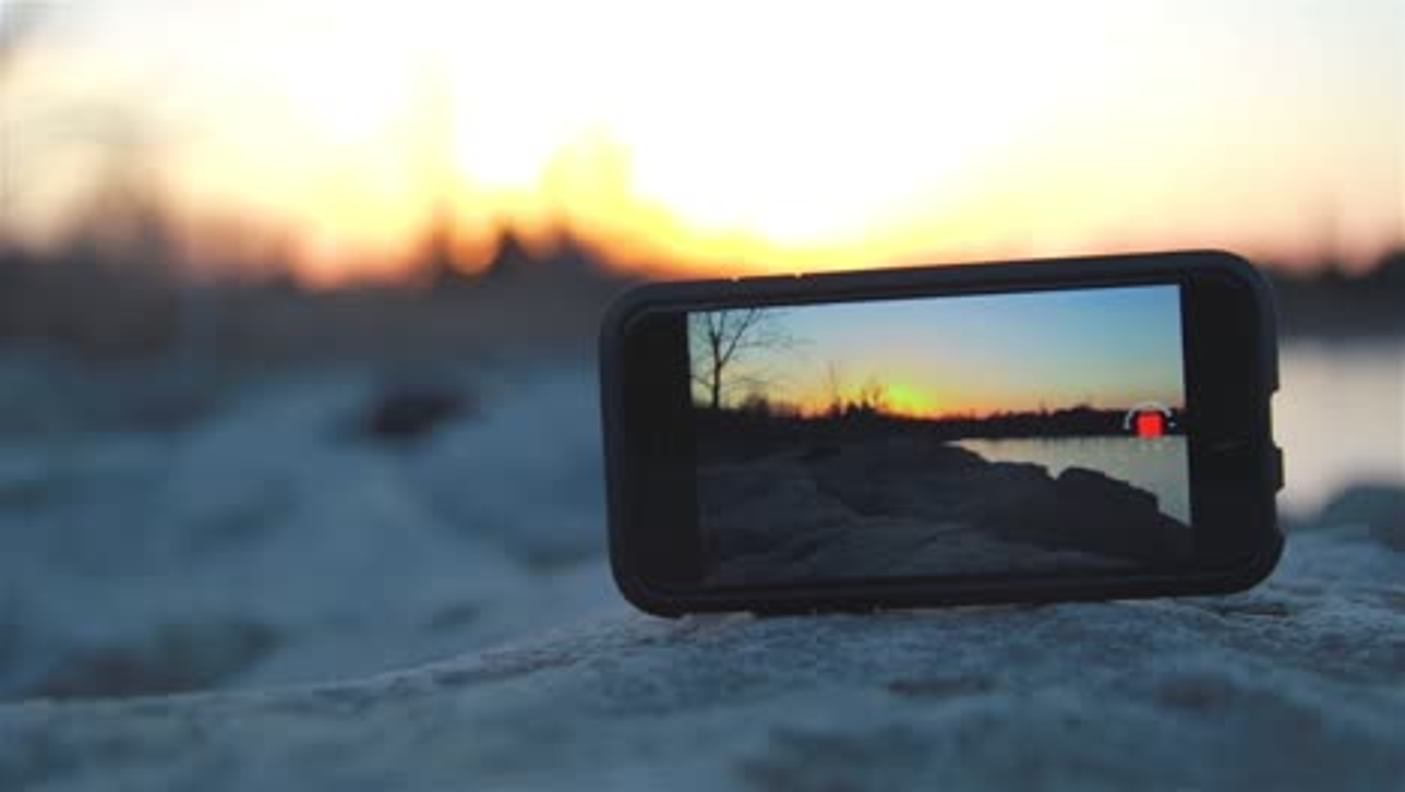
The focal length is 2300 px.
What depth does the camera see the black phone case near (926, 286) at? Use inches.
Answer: 19.8 inches
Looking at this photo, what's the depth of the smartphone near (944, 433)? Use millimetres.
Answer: 506 millimetres
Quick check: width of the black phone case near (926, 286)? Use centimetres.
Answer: 7.4 centimetres
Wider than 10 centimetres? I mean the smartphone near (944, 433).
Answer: no
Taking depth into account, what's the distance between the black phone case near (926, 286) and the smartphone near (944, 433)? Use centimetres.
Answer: 3.3 centimetres
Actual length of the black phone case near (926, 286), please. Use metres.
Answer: 0.146 metres
